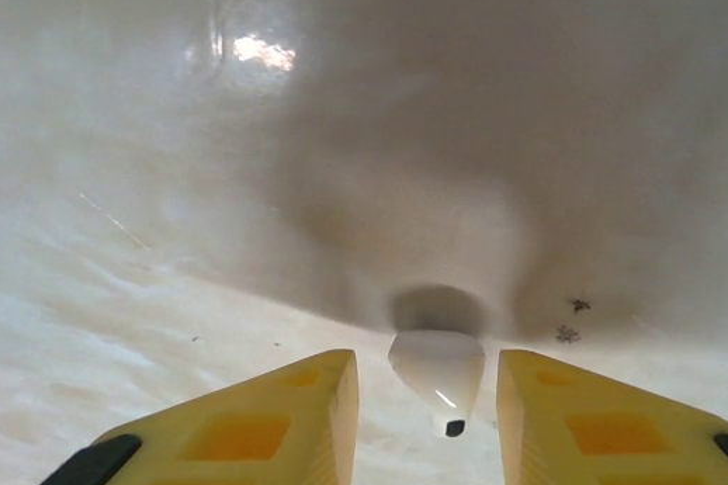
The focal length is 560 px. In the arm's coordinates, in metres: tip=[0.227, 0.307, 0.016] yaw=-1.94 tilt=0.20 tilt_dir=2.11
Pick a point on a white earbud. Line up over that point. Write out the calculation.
White earbud: at (439, 364)
Spot straight below the gripper: (428, 375)
Gap right in the image: about 0.002 m
Gap up in the image: about 0.002 m
Image right, in the arm's axes = (cos(yaw), sin(yaw)) = (cos(-1.94), sin(-1.94)) = (-0.361, -0.933)
Image up, in the arm's axes = (-sin(yaw), cos(yaw)) = (0.933, -0.361)
Move = gap right * image right + gap up * image up = 0.002 * (-0.361, -0.933) + 0.002 * (0.933, -0.361) = (0.001, -0.003) m
Goal = tip + move = (0.227, 0.307) + (0.001, -0.003) = (0.228, 0.304) m
Length of the move = sqrt(0.001^2 + (-0.003)^2) = 0.003 m
Lined up already (within 0.02 m)? 0.003 < 0.02, so yes
